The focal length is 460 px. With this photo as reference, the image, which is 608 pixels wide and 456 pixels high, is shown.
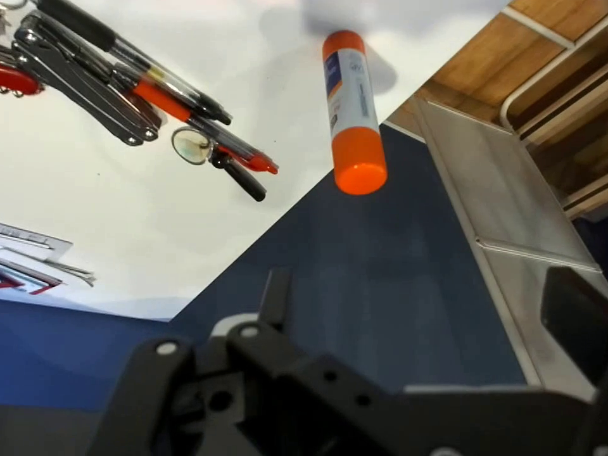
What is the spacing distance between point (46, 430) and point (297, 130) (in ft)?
1.277

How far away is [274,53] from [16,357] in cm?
48.6

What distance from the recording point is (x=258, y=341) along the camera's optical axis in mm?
112

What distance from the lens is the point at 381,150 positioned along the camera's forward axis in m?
0.236

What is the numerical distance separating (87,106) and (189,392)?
24.8 cm

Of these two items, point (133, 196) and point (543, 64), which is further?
point (543, 64)

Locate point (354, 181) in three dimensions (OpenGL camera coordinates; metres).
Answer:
(0.026, 0.024, -0.234)

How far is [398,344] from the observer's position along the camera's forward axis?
0.845m

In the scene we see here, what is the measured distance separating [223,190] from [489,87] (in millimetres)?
1055

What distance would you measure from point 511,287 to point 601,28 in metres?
0.727

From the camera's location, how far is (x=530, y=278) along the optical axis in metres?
0.839

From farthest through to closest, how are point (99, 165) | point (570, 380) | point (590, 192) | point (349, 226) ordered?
point (590, 192), point (349, 226), point (570, 380), point (99, 165)

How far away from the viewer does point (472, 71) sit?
1.182 metres

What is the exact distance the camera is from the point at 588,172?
1.568 meters

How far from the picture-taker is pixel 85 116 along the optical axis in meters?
0.329

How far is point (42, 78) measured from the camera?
0.280m

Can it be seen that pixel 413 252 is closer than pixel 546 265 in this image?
No

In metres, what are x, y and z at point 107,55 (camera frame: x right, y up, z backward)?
(-0.114, 0.100, -0.278)

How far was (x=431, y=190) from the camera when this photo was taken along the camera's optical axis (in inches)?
44.75

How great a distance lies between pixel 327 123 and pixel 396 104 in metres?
0.051

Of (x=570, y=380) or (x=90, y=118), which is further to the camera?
(x=570, y=380)

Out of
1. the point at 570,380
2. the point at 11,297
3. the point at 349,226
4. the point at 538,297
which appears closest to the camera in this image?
the point at 11,297

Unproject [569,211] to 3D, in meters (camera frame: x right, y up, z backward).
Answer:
(0.696, 0.044, -1.182)
